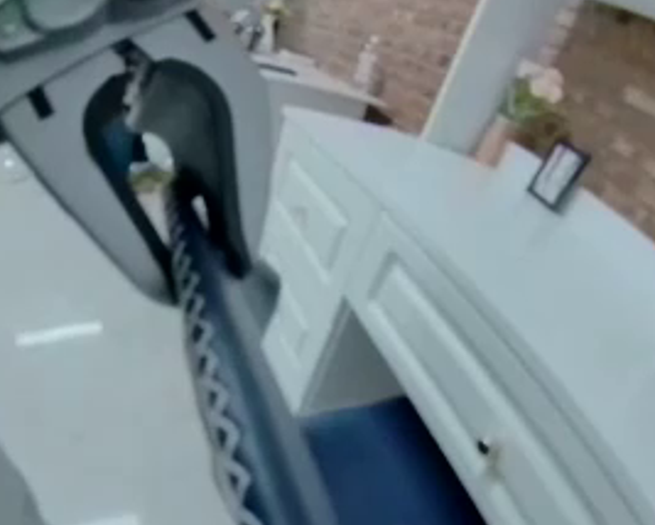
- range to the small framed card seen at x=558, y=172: 808 millimeters
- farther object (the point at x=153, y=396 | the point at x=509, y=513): the point at x=153, y=396
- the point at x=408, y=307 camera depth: 440 millimeters
